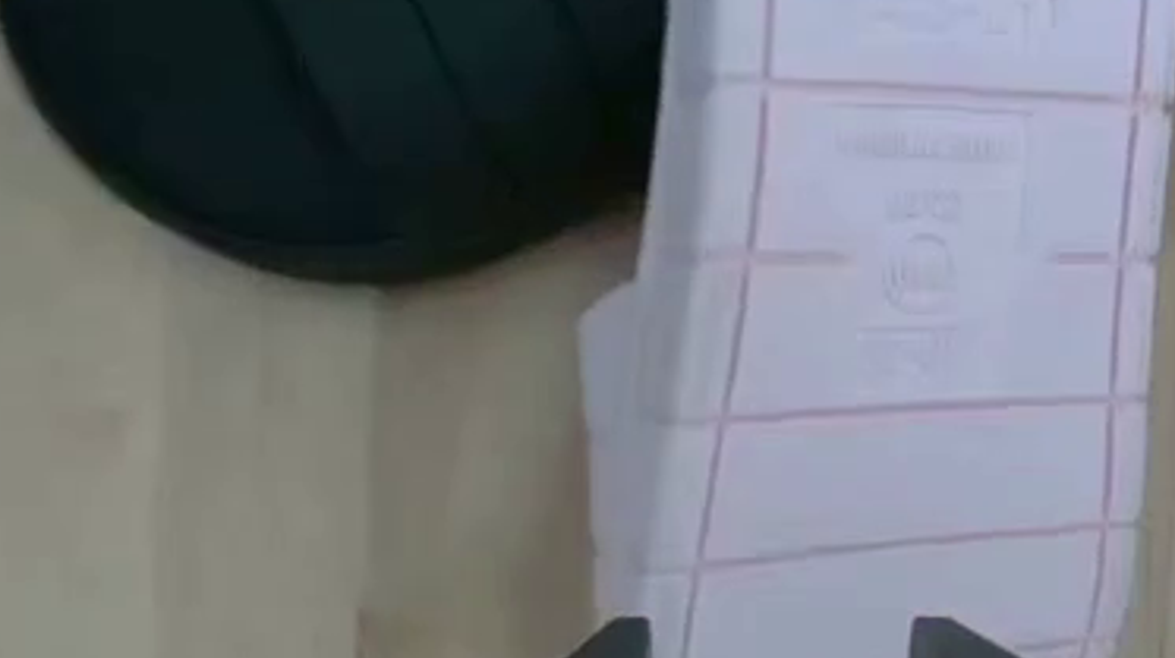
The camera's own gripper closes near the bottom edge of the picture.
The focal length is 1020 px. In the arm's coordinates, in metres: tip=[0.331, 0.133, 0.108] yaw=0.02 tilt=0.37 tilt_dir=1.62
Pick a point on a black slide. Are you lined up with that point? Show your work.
Black slide: pixel (344, 77)
Going straight down, the gripper lands at: (769, 593)
Offset right in the picture ≈ -0.073 m
Offset up in the picture ≈ 0.087 m
Picture right, in the arm's axes = (cos(yaw), sin(yaw)) = (cos(0.02), sin(0.02)) = (1.000, 0.020)
Picture up, in the arm's axes = (-sin(yaw), cos(yaw)) = (-0.020, 1.000)
Move = offset right × picture right + offset up × picture up = -0.073 × (1.000, 0.020) + 0.087 × (-0.020, 1.000) = (-0.075, 0.086) m
Goal = tip + move = (0.331, 0.133) + (-0.075, 0.086) = (0.256, 0.219) m
Distance to move = √((-0.075)² + 0.086²) = 0.114 m
Lined up (within 0.02 m)? 0.114 ≥ 0.02, so no
